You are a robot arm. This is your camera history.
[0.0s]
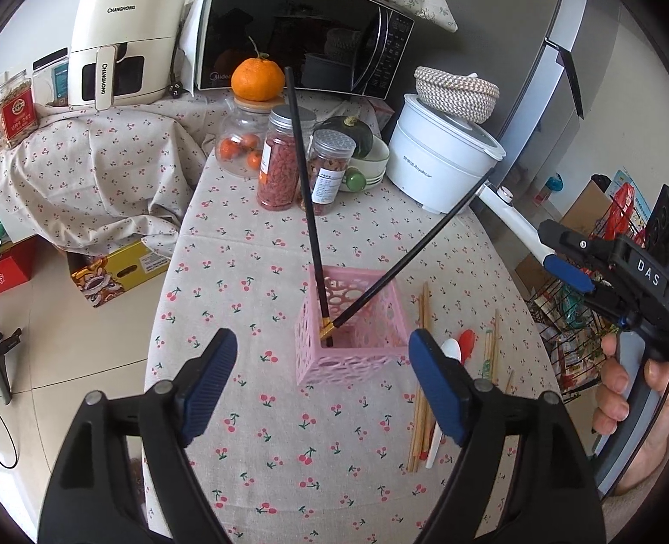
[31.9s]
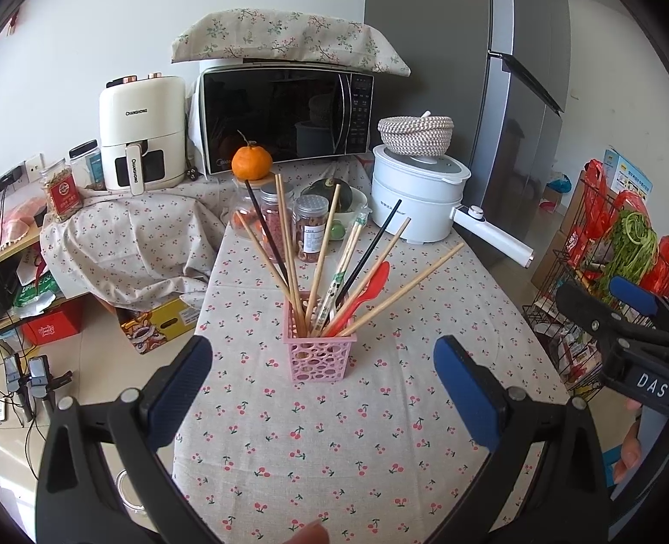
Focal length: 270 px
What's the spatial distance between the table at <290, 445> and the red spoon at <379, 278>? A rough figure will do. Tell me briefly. I'd say 22 cm.
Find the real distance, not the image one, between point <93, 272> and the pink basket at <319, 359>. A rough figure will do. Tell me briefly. Estimated: 61 cm.
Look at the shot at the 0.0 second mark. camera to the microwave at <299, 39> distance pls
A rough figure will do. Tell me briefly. 35 cm or so.
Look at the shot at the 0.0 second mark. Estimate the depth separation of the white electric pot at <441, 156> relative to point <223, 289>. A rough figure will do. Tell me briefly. My estimate is 13 cm.
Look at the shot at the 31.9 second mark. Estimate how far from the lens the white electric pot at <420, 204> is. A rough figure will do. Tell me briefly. Its depth is about 52 cm.
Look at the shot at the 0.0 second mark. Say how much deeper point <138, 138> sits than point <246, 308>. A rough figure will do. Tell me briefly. Point <138, 138> is farther by 5 cm.
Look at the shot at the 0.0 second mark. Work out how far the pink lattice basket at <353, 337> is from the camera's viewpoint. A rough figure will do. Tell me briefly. It's roughly 29 cm from the lens.
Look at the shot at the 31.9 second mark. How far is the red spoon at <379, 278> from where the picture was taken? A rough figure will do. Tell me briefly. Close to 27 cm.
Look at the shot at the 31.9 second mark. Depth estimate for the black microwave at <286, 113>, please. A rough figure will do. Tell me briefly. Somewhere near 54 cm.
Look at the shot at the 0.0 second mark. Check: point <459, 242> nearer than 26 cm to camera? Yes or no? No
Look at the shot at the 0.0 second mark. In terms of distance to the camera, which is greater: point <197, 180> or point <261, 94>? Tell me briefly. My answer is point <197, 180>.
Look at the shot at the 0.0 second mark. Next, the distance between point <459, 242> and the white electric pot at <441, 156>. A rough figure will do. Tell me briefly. It comes to 17 cm.
